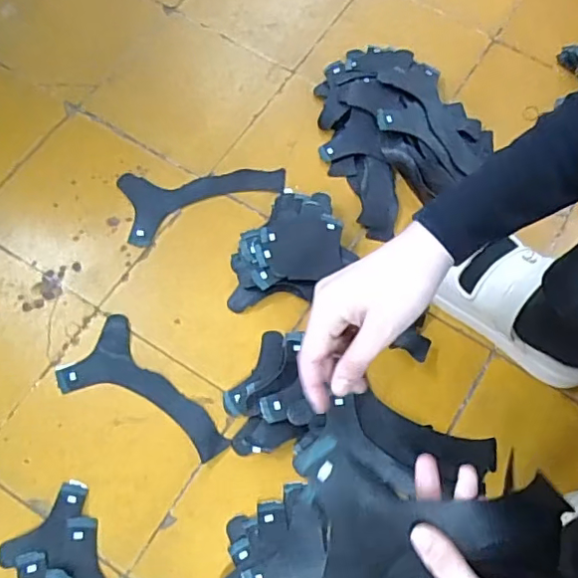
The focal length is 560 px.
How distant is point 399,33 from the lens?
2.576 feet

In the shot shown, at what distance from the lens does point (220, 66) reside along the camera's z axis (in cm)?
76.8

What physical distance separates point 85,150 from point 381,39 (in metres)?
0.420

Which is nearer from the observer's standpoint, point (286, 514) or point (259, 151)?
point (286, 514)

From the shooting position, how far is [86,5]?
81.6 cm

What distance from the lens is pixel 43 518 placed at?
559mm

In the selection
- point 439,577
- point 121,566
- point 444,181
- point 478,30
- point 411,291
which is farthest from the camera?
point 478,30

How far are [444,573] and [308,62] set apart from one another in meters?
0.660

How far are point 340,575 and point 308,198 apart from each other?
45.0 centimetres

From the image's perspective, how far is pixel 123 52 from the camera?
783mm

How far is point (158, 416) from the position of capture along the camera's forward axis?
0.595 m

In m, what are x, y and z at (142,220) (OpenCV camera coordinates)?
(-0.171, -0.080, 0.688)

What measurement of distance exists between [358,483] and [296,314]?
31.0 centimetres

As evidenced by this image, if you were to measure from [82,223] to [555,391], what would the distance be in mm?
575

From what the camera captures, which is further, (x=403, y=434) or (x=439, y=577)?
(x=403, y=434)

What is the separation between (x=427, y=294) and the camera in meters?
0.365

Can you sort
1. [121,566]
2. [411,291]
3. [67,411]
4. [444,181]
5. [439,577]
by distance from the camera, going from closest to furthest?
1. [439,577]
2. [411,291]
3. [121,566]
4. [67,411]
5. [444,181]

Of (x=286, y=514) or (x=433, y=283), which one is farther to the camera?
(x=286, y=514)

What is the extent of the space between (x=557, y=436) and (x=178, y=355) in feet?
1.380

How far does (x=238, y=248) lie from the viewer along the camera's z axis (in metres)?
0.670

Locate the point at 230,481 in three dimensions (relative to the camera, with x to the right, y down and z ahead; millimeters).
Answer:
(-59, 197, 569)

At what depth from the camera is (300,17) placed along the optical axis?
0.791 m

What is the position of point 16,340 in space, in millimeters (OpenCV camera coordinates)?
(-294, 58, 633)
